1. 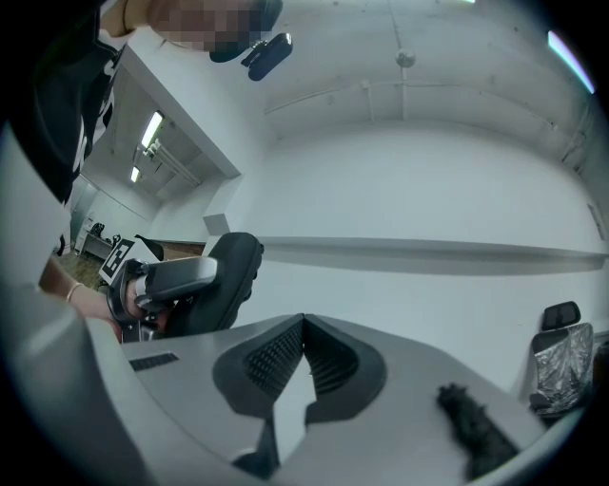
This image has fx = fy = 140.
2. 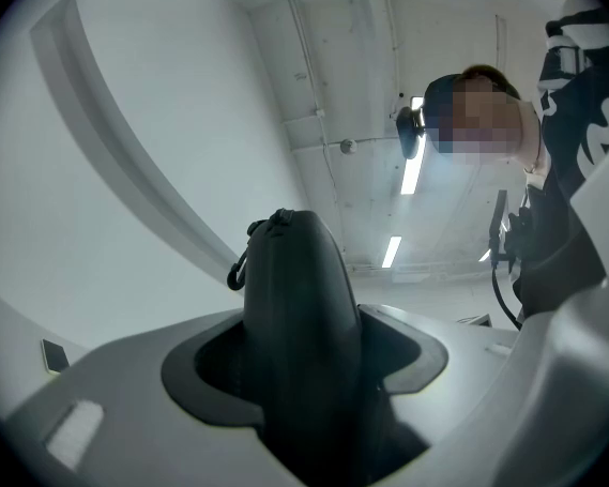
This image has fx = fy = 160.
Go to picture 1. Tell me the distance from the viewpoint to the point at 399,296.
The camera is separated from the point at 399,296 by 72.0 cm.
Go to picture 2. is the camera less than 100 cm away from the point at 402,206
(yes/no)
No.
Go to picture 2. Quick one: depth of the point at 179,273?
The point at 179,273 has a depth from the camera of 72.6 cm.
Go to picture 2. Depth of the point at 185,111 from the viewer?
The camera's distance to the point at 185,111 comes out to 52.5 cm.
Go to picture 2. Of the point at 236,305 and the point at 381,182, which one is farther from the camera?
Between the point at 381,182 and the point at 236,305, the greater distance from the camera belongs to the point at 381,182.
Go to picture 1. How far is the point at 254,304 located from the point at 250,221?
Measured point to point, the point at 254,304 and the point at 250,221 are 69.7 cm apart.
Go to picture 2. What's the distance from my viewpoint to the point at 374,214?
The point at 374,214 appears at a camera distance of 308.7 cm.
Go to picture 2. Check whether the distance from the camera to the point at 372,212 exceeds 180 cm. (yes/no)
Yes.
